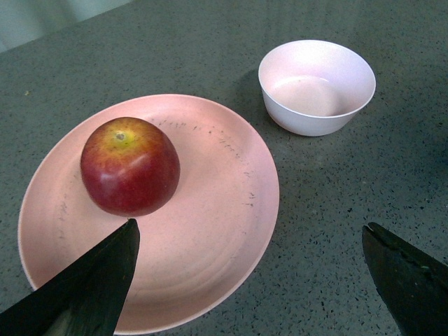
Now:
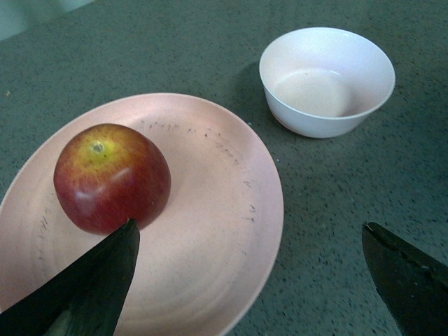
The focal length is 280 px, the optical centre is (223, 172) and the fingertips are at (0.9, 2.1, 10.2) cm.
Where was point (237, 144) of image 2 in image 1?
[238, 140]
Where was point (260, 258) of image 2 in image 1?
[258, 238]
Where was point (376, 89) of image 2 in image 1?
[360, 94]
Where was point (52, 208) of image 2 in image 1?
[70, 194]
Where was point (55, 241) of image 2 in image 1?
[74, 222]
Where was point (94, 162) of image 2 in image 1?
[117, 148]
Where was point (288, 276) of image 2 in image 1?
[282, 254]
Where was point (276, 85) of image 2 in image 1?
[273, 89]
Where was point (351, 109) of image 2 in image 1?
[338, 111]
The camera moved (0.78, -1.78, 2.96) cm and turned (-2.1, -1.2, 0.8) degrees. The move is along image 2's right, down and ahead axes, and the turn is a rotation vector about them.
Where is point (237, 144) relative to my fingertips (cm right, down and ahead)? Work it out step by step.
Match in image 1: (238, 140)
Lens distortion: small
With the camera's turn undone = (238, 140) rotated by (2.1, 1.2, -0.8) degrees = (243, 129)
Shift in y = 129 - 144 = -15 px
Pixels from centre = 129 - 172 = -43 px
Depth = (focal length * move down - pixels from centre * move ahead) / shift = (280 * (-1.78) - (-43) * 2.96) / (-15) = (-498.4 - (-127.28)) / (-15) = -371.12 / (-15) = 24.7 cm
Right of the camera = (x - centre x) * depth / focal length = (237 - 223) * 24.7 / 280 = 1.2 cm
Down from the camera = (y - centre y) * depth / focal length = (144 - 172) * 24.7 / 280 = -2.5 cm
Offset = (right, down, depth) - fingertips = (1.2, -2.5, 24.7) - (0.9, 2.1, 10.2) = (0.3, -4.6, 14.5) cm
Is that point where the fingertips would close? no
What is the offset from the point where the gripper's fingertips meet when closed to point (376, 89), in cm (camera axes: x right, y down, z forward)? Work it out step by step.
Match in image 1: (360, 94)
Lens distortion: small
With the camera's turn undone = (360, 94) rotated by (2.1, 1.2, -0.8) degrees = (368, 80)
Shift in y = 80 - 89 = -9 px, too small to triangulate
Depth: about 25.3 cm
Right of the camera: about 14.0 cm
Down from the camera: about -7.5 cm
Offset = (right, down, depth) - fingertips = (14.0, -7.5, 25.3) - (0.9, 2.1, 10.2) = (13.1, -9.6, 15.1) cm
Is that point where the fingertips would close? no
